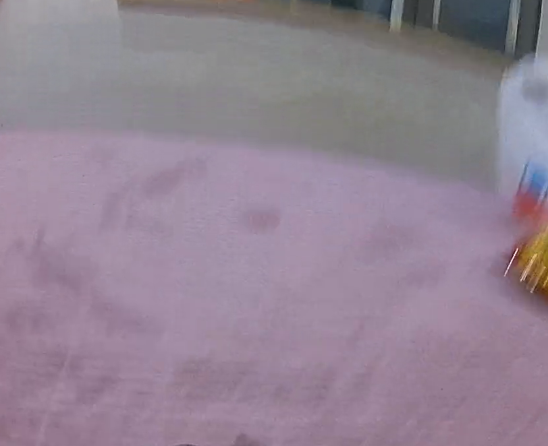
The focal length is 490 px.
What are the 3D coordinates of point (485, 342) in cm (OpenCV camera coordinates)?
(19.0, 9.4, 40.0)

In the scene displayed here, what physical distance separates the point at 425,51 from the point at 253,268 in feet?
4.717

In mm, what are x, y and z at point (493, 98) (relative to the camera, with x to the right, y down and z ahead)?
(808, -491, 1657)

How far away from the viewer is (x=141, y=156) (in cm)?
81.1

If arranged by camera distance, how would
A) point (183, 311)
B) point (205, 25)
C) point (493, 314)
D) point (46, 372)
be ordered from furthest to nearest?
point (205, 25) > point (493, 314) > point (183, 311) > point (46, 372)

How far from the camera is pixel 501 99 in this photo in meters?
0.825

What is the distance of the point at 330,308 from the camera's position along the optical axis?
1.324ft

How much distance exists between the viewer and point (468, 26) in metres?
1.669

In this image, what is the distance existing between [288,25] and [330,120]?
1.136 ft

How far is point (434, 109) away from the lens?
1.650m

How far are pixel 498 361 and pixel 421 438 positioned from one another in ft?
0.480

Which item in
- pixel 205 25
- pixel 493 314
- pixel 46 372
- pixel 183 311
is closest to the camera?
pixel 46 372

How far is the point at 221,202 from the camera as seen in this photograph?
2.058ft

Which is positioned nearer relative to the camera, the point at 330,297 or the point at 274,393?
the point at 274,393

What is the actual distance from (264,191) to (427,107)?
3.784 feet

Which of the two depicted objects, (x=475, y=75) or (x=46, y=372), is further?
(x=475, y=75)

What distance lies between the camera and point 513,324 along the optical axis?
448 mm

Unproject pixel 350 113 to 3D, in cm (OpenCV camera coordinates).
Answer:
(26.1, -37.5, 162.7)

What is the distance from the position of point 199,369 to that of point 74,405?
0.083 metres

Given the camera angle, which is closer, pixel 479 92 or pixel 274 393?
pixel 274 393

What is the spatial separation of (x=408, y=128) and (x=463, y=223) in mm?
966

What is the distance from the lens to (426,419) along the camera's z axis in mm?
285

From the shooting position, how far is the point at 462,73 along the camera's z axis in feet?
5.347
